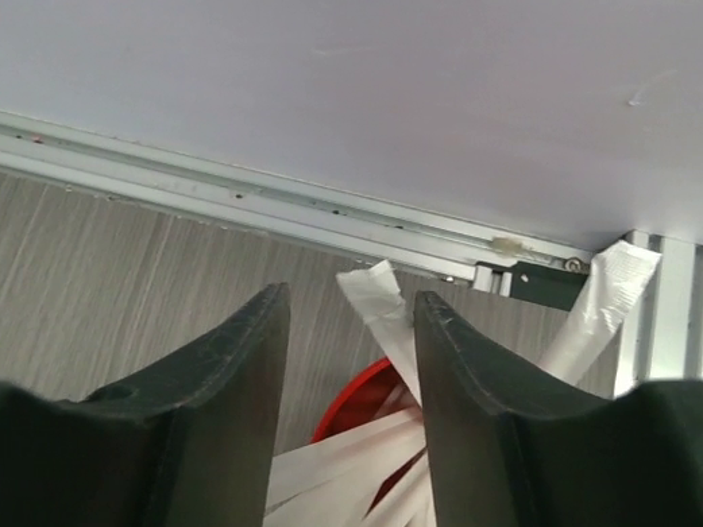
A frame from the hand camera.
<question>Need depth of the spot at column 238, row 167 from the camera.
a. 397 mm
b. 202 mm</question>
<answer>a. 397 mm</answer>
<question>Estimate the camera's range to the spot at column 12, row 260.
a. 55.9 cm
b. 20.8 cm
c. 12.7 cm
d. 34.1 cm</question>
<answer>d. 34.1 cm</answer>
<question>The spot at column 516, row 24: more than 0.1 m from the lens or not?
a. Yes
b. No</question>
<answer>a. Yes</answer>
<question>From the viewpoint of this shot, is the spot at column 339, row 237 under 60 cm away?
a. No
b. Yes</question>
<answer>b. Yes</answer>
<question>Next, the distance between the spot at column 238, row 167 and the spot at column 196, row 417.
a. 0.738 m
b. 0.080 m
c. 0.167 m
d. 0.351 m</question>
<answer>d. 0.351 m</answer>
